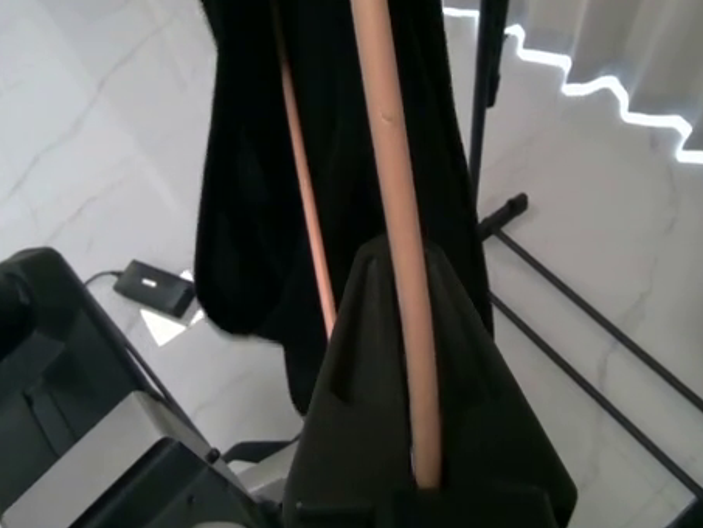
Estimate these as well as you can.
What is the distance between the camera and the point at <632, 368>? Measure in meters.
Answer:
approx. 1.074 m
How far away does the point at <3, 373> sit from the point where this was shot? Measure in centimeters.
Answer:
approx. 44.3 cm
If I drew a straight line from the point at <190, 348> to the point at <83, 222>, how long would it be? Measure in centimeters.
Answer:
approx. 57.7 cm
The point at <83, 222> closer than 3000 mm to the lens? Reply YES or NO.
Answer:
YES
